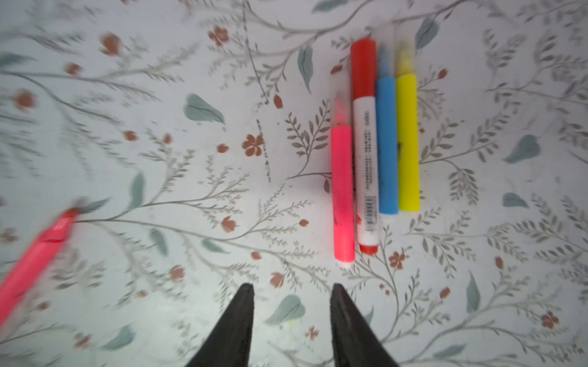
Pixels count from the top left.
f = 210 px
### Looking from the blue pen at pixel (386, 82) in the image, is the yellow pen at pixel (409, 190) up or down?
down

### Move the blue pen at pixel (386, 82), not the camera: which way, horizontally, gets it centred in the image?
left

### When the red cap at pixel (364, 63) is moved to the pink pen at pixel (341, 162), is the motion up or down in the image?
down

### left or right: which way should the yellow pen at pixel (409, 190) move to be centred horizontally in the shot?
left

